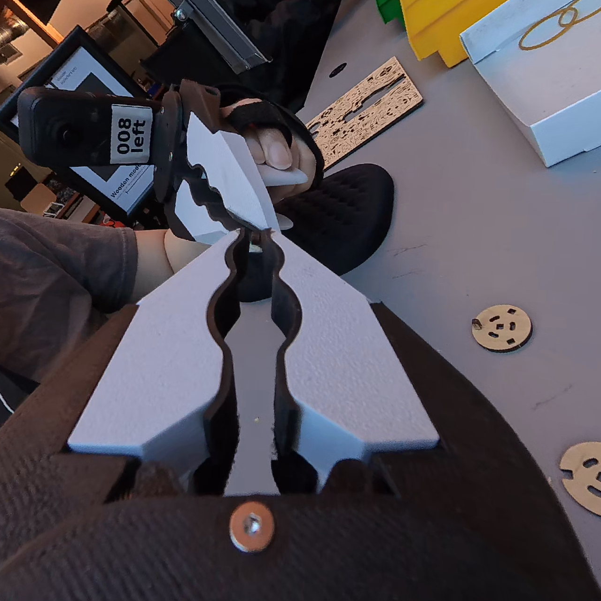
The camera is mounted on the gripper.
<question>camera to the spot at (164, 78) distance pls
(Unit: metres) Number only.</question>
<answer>1.066</answer>
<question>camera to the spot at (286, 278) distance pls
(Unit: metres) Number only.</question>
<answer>0.104</answer>
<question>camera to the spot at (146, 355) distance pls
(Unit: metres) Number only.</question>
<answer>0.079</answer>
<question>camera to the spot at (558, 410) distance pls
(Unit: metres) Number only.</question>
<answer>0.174</answer>
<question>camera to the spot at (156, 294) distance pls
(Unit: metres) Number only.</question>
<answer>0.096</answer>
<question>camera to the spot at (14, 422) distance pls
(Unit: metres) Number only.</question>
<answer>0.065</answer>
